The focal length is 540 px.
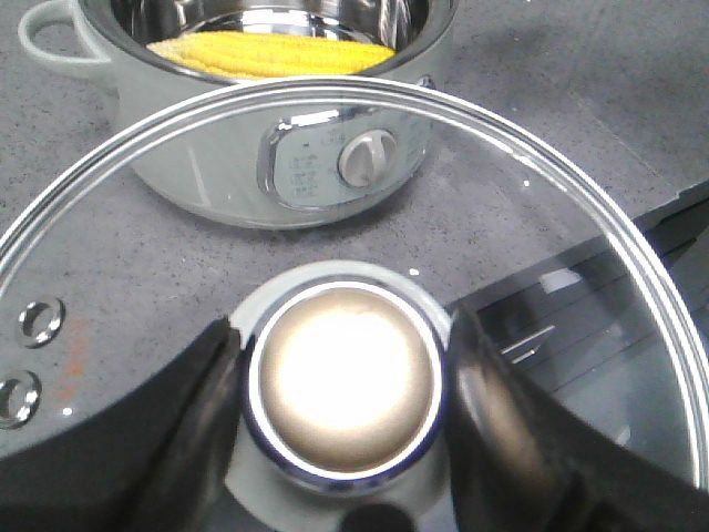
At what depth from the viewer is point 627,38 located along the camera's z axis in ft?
1.93

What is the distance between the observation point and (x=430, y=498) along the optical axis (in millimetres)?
111

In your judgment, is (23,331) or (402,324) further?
(23,331)

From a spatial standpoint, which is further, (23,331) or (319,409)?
(23,331)

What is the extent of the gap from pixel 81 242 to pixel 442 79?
0.880 ft

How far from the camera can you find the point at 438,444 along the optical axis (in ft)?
0.36

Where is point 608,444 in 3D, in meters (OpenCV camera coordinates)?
(0.036, 0.029, 0.077)

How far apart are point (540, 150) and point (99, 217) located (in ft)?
1.03

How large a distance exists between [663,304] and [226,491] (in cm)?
14.7

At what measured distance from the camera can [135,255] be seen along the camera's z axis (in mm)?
373

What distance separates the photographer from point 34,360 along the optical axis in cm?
32.3

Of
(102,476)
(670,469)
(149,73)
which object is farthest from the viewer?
(149,73)

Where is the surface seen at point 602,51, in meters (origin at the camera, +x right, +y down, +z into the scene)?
(0.255, -0.196, 0.567)

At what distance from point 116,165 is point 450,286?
245mm

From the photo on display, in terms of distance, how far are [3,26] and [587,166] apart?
0.56m

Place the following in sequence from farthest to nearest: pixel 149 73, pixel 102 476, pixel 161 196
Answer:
pixel 161 196 → pixel 149 73 → pixel 102 476

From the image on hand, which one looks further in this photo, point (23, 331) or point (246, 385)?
point (23, 331)

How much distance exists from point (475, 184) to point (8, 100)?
39.5 centimetres

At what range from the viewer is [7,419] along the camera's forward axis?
0.988 feet

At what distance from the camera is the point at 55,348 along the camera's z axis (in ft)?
1.08

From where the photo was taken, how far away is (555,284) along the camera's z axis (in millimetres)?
405

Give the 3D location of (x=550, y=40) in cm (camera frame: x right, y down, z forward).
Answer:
(20.4, -21.0, 57.4)

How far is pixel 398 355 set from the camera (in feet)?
0.37
